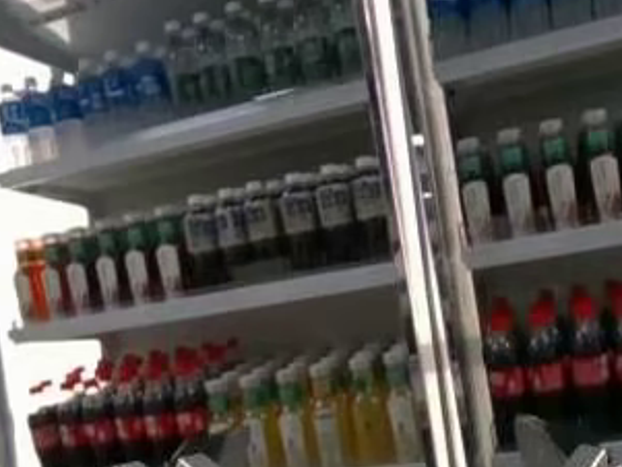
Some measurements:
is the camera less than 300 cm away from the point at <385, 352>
yes
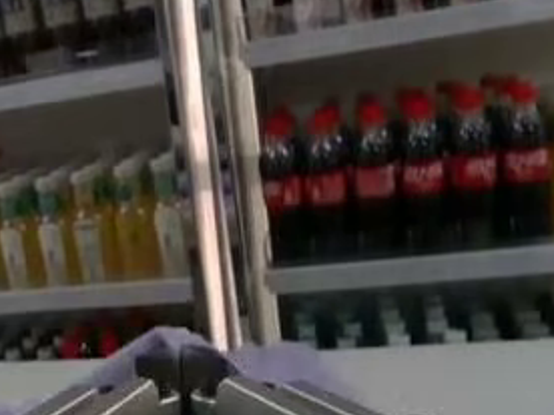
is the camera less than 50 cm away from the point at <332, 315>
no
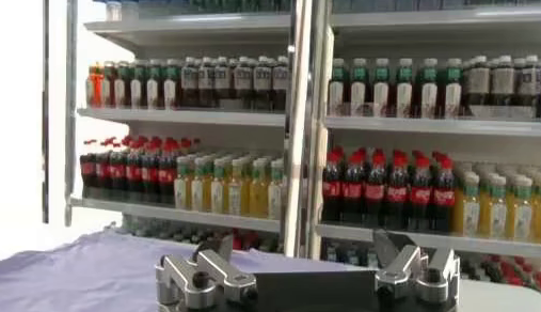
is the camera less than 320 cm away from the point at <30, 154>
yes
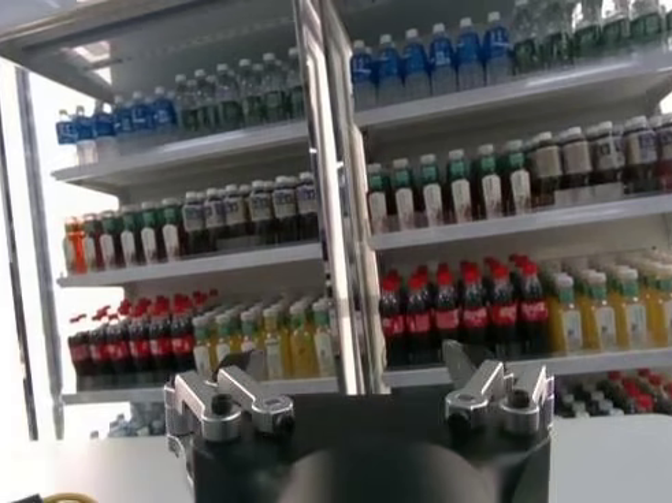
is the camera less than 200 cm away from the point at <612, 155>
yes
